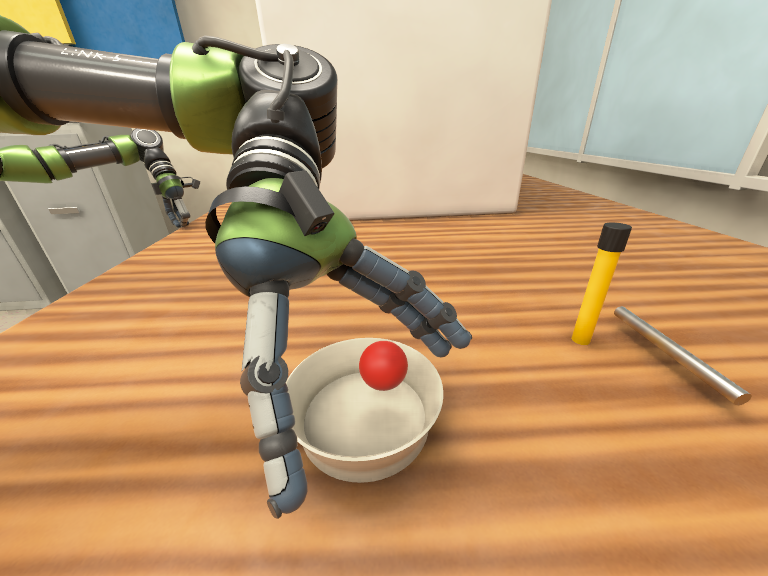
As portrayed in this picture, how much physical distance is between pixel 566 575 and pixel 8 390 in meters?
0.58

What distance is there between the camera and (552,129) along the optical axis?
85.74 inches

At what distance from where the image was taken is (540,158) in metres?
2.51

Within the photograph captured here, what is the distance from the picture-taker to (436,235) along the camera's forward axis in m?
0.82

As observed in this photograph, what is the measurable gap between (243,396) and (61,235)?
2791 mm

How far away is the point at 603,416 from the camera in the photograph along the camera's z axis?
313mm

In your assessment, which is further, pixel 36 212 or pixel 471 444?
pixel 36 212

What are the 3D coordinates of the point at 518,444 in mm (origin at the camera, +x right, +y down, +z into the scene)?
(123, 143, 288)

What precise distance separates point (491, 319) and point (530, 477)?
0.24 meters

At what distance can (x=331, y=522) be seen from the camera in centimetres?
23.6

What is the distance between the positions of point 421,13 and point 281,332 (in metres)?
0.89

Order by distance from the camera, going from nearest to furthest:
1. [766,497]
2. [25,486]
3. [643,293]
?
[766,497] → [25,486] → [643,293]

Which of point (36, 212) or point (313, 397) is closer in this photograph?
point (313, 397)

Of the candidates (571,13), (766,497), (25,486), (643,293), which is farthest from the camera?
(571,13)

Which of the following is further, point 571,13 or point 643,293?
point 571,13

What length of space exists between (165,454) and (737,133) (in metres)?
1.81

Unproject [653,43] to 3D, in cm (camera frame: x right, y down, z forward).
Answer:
(120.5, -109.4, 140.8)

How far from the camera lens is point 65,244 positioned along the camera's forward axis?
7.203ft

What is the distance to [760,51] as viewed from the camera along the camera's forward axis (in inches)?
40.87

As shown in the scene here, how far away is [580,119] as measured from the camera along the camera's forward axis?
1.90 metres

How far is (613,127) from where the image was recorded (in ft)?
5.43

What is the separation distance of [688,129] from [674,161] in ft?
0.40

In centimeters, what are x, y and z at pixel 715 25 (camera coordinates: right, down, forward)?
(122.5, -97.0, 116.3)
